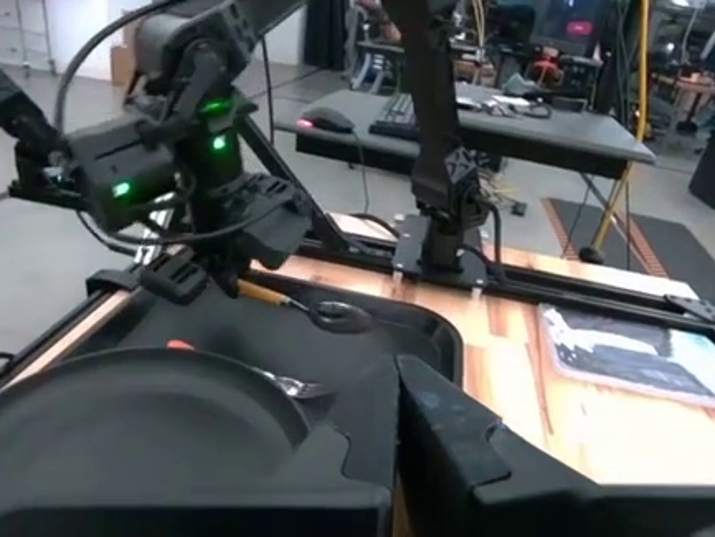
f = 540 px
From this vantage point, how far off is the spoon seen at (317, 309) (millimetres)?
Looks like 607 mm.

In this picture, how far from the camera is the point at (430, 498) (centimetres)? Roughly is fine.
Close to 8 cm.

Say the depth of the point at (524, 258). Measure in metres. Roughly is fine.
Around 0.81 m.

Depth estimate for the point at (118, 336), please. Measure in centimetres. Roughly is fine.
The point at (118, 336) sits about 52 cm away.

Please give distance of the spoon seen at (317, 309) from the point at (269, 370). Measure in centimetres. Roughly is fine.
roughly 12 cm

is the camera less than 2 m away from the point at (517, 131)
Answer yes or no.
Yes.

